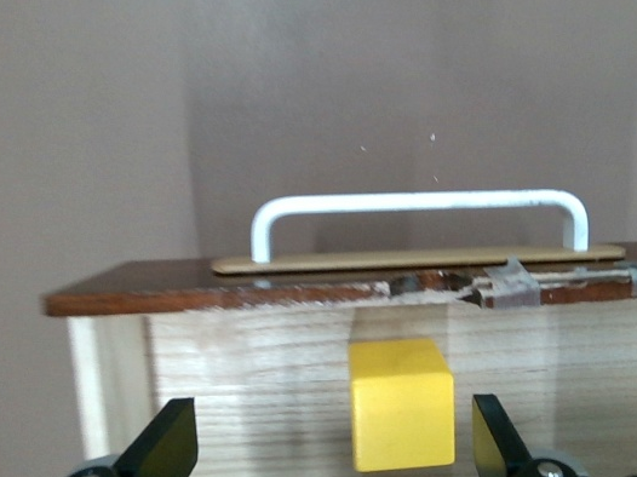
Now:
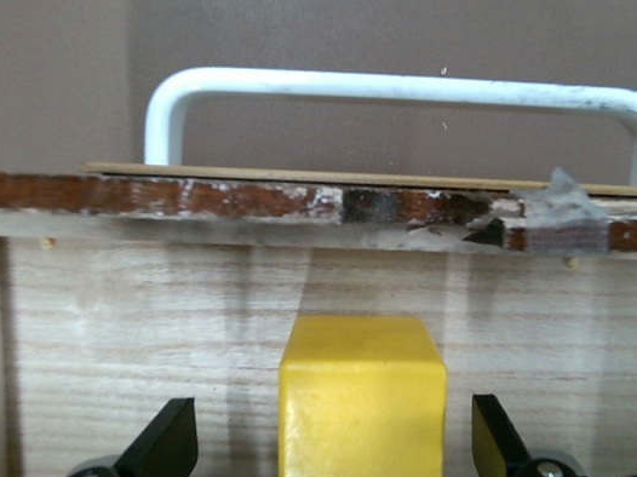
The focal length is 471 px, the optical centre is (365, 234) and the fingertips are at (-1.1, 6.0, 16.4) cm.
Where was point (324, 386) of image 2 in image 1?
[378, 392]
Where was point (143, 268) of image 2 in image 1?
[241, 319]
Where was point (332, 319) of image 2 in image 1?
[374, 345]
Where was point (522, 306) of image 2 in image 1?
[500, 325]
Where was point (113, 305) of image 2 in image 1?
[222, 346]
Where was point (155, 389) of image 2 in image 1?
[253, 400]
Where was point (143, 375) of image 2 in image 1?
[245, 392]
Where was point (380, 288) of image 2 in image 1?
[403, 320]
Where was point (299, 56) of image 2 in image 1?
[321, 134]
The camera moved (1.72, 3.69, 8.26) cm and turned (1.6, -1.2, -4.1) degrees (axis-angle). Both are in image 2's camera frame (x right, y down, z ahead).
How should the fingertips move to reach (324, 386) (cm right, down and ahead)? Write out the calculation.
Same point in image 1: (378, 392)
Lens distortion: small
With the camera's turn undone = (378, 392) rotated by (-1.6, 1.2, 4.1) degrees = (376, 408)
Shift in x = 376 - 324 = 52 px
Pixels from centre = 376 - 365 = 11 px
Depth = (focal length * move right - pixels from centre * move ahead) / shift = (471 * 1.72 - 11 * 8.26) / 52 = (810.12 - 90.86) / 52 = 719.26 / 52 = 13.8 cm
Right of the camera = (x - centre x) * depth / focal length = (324 - 365) * 13.8 / 471 = -1.2 cm
Down from the camera = (y - centre y) * depth / focal length = (386 - 234) * 13.8 / 471 = 4.5 cm
From the fingertips = (right, down, depth) - fingertips = (-1.2, 4.5, 13.8) - (-1.1, 6.0, 16.4) = (-0.1, -1.5, -2.6) cm
Between the fingers? maybe
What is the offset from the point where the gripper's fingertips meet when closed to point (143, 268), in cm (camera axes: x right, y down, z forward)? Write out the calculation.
Same point in image 1: (241, 319)
Lens distortion: small
With the camera's turn undone = (241, 319) rotated by (-1.6, 1.2, 4.1) degrees = (245, 323)
Shift in x = 245 - 143 = 102 px
Pixels from centre = 245 - 365 = -120 px
Depth = (focal length * move right - pixels from centre * move ahead) / shift = (471 * 1.72 - (-120) * 8.26) / 102 = (810.12 - (-991.2)) / 102 = 1801.32 / 102 = 17.7 cm
Right of the camera = (x - centre x) * depth / focal length = (143 - 365) * 17.7 / 471 = -8.3 cm
Down from the camera = (y - centre y) * depth / focal length = (268 - 234) * 17.7 / 471 = 1.3 cm
From the fingertips = (right, down, depth) - fingertips = (-8.3, 1.3, 17.7) - (-1.1, 6.0, 16.4) = (-7.2, -4.7, 1.3) cm
Between the fingers? no
